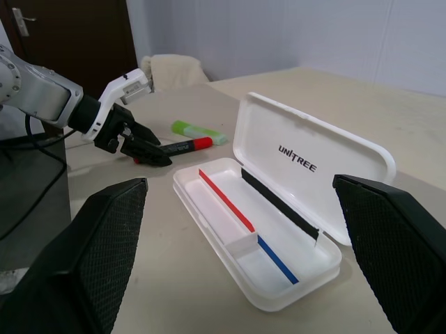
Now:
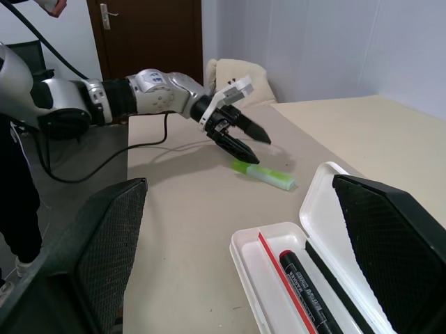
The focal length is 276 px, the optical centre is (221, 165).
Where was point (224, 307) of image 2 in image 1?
[173, 229]
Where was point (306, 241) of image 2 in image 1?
[242, 169]
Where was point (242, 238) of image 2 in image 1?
[185, 177]
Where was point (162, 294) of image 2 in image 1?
hidden
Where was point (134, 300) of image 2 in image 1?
hidden
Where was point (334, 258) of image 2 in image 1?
[266, 175]
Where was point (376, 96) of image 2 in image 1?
[298, 67]
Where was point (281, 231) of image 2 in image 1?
[219, 167]
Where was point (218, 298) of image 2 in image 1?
[167, 225]
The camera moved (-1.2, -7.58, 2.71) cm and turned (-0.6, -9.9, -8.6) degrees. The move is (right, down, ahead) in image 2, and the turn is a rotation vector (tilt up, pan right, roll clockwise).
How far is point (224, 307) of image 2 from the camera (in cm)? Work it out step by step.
Match in image 1: (173, 229)
Lens distortion: small
Corrected for the turn = (173, 229) rotated by (0.6, 9.9, 8.6) degrees = (212, 221)
Disparity in y = 221 - 307 = -86 px
Pixels from centre = 221 - 165 = 56 px
Depth = (focal length × move down - pixels from centre × move ahead) / disparity = (276 × (-7.58) - 56 × 2.71) / (-86) = (-2092.08 - 151.76) / (-86) = -2243.84 / (-86) = 26.1 cm
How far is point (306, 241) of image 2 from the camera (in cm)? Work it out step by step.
Match in image 1: (242, 169)
Lens distortion: small
Corrected for the turn = (242, 169) rotated by (0.6, 9.9, 8.6) degrees = (290, 173)
Disparity in y = 173 - 241 = -68 px
Pixels from centre = 173 - 165 = 8 px
Depth = (focal length × move down - pixels from centre × move ahead) / disparity = (276 × (-7.58) - 8 × 2.71) / (-68) = (-2092.08 - 21.68) / (-68) = -2113.76 / (-68) = 31.1 cm
